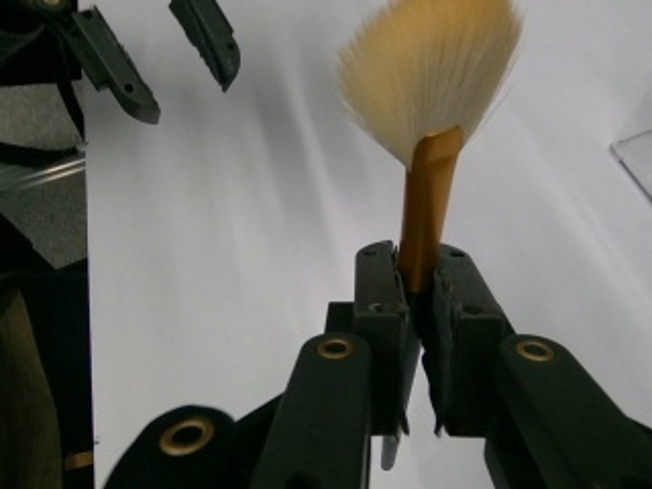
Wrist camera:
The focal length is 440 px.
The additional distance from the camera to pixel <553, 214>, beyond pixel <514, 406>, is 168 millimeters.
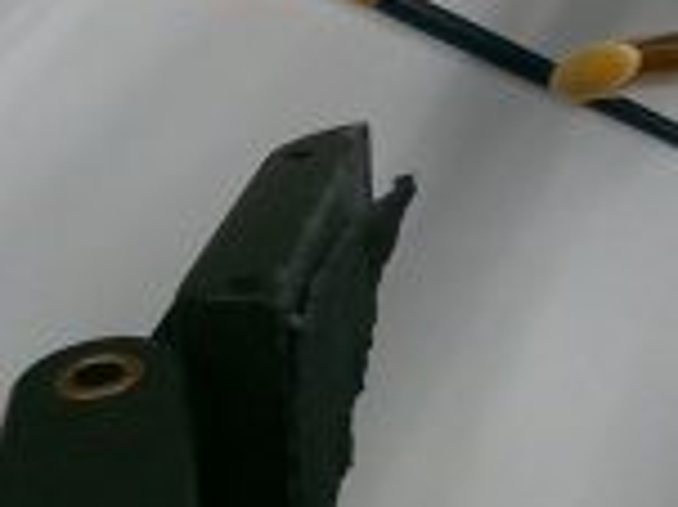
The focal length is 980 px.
The additional distance from the camera to pixel <33, 24>, beyond pixel <105, 383>, is 192 millimeters.
